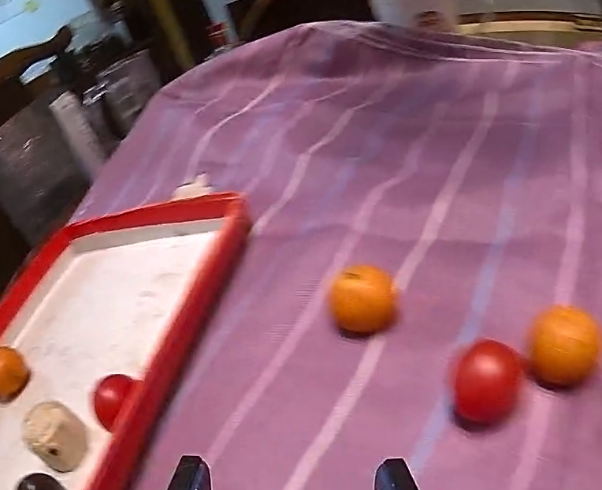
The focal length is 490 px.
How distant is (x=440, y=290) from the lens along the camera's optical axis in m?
0.249

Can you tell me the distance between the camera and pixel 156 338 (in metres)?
0.286

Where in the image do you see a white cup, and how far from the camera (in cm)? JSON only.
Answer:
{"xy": [415, 3], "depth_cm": 49.1}

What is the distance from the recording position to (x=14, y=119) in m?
0.711

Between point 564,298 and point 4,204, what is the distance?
0.825 meters

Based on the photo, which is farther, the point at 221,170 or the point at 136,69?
the point at 136,69

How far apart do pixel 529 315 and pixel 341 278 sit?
9.6 cm

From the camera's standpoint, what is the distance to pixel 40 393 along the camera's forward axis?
0.281m

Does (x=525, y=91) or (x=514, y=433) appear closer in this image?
(x=514, y=433)

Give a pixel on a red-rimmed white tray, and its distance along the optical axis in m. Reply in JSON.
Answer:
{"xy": [170, 352], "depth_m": 0.238}

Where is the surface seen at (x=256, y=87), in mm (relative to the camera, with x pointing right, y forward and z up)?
(-50, 544, 186)

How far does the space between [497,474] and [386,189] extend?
0.213 m

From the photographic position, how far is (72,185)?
82.0 centimetres

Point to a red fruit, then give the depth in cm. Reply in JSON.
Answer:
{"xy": [488, 379], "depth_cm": 17.2}

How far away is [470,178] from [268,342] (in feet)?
0.582

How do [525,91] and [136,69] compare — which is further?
[136,69]

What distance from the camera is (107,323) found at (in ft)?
1.045

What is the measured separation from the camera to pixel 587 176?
0.902ft

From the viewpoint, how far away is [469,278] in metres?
0.250

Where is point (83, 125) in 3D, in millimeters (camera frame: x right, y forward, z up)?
(-264, 550, 159)
